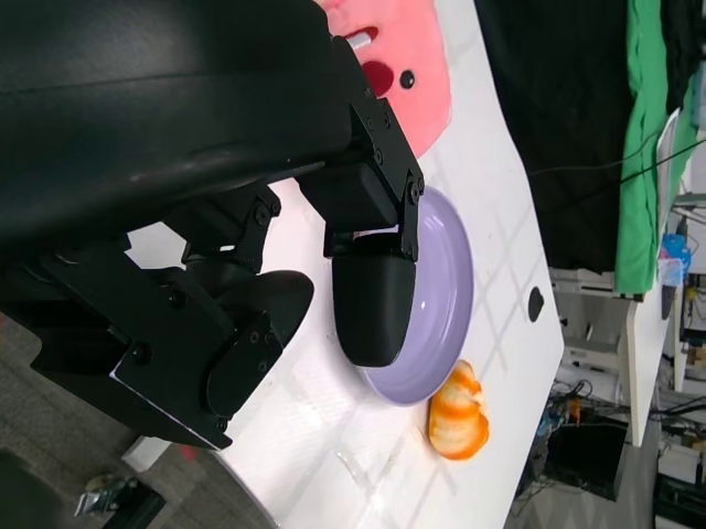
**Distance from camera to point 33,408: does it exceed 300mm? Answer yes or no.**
yes

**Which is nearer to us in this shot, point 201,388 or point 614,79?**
point 201,388

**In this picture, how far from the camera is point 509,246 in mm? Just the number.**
617

